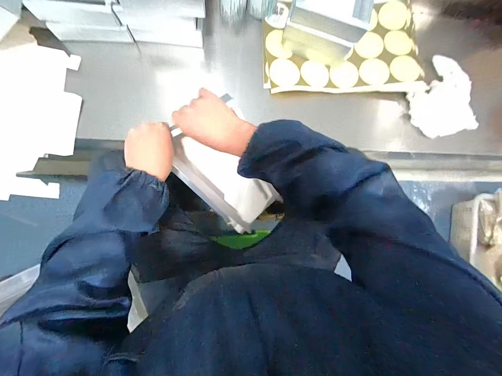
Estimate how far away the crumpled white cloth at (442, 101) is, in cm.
61.1
